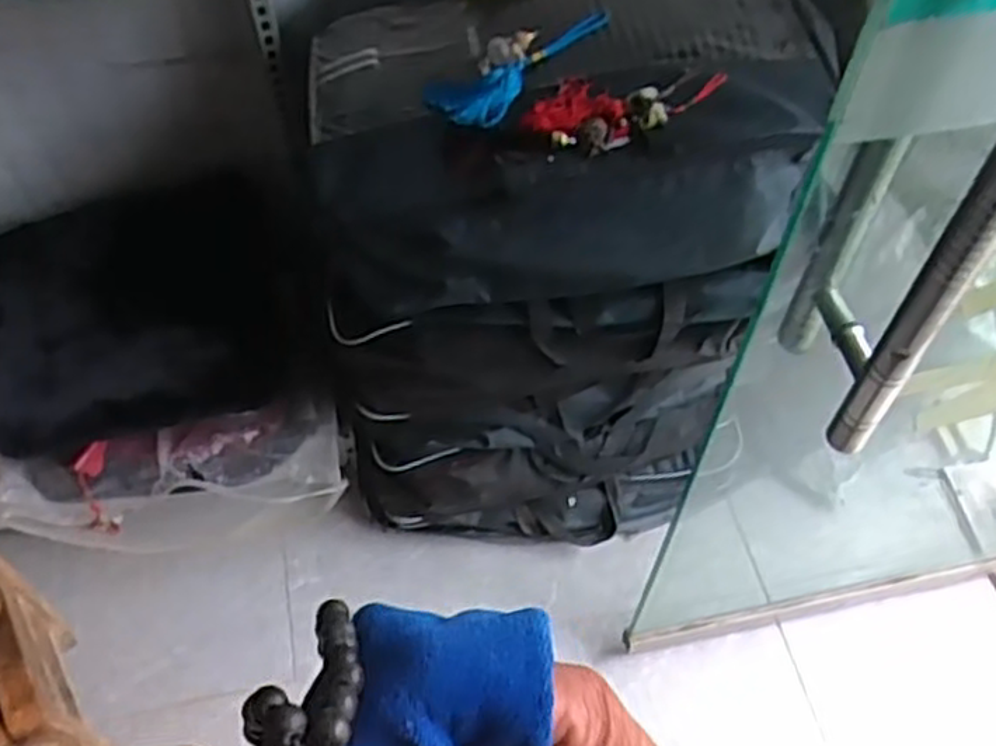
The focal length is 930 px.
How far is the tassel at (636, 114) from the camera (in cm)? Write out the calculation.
Endpoints: (519, 127), (727, 76)
True size: about 25.3 cm
Apparent size = sqrt((727 - 519)^2 + (127 - 76)^2) = 214 px
Distance = focal length * true size / apparent size = 930 * 25.3 / 214 = 109.9 cm
